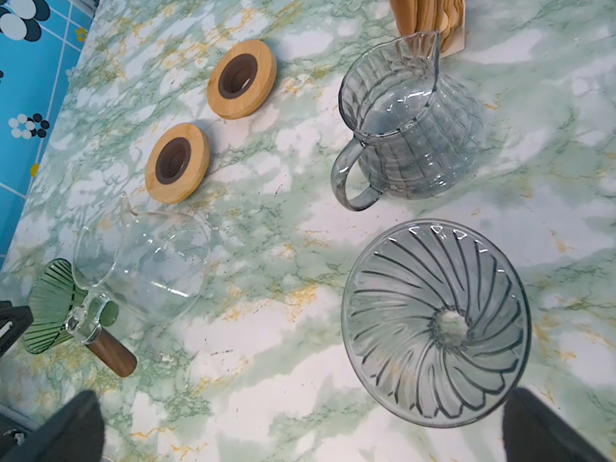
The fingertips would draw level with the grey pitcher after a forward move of 22 centimetres.
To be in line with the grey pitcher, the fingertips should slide 8 centimetres right.
